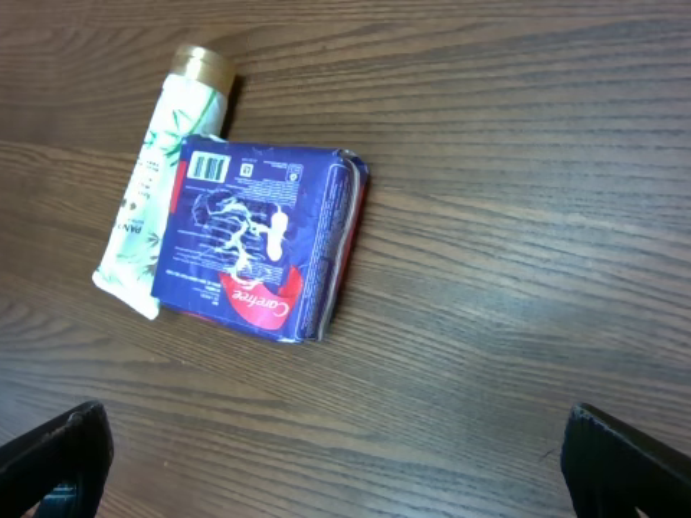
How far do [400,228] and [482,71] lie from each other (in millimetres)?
116

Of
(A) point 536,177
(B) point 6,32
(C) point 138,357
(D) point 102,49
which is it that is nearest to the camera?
(A) point 536,177

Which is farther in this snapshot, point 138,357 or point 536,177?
point 138,357

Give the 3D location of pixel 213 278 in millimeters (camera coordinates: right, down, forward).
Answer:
(-85, 13, 301)

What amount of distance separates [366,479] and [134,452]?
206mm

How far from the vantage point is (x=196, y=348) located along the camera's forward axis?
1.221 feet

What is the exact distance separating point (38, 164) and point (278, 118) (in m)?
0.28

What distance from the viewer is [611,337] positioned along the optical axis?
0.27m

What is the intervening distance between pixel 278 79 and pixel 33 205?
0.29 metres

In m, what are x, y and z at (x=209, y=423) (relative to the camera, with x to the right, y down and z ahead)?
(-0.106, 0.128, 0.360)

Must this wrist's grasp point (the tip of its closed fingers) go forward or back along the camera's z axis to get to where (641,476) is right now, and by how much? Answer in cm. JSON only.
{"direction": "back", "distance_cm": 2.2}

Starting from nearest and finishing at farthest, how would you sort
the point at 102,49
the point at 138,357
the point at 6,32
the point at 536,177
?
the point at 536,177
the point at 138,357
the point at 102,49
the point at 6,32

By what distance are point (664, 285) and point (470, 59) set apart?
0.598 feet

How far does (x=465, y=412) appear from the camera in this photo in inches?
11.49

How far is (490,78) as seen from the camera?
30.6 centimetres

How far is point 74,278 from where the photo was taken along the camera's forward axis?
43.2 centimetres

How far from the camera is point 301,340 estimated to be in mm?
281

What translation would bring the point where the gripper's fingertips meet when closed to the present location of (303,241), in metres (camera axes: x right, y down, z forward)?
(-0.023, -0.045, 0.185)

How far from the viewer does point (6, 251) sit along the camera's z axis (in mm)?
472

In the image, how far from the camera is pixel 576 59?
0.29 m

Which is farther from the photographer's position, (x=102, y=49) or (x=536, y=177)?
(x=102, y=49)

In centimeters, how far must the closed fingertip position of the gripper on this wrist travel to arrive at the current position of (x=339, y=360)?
23.4

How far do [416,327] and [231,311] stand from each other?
121mm

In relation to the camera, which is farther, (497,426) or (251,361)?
(251,361)

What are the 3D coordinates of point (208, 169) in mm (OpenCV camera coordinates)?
(-92, -60, 309)

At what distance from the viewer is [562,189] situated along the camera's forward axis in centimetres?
28.4

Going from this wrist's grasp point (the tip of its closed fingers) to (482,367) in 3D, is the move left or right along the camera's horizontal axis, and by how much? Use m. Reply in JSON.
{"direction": "right", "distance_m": 0.087}
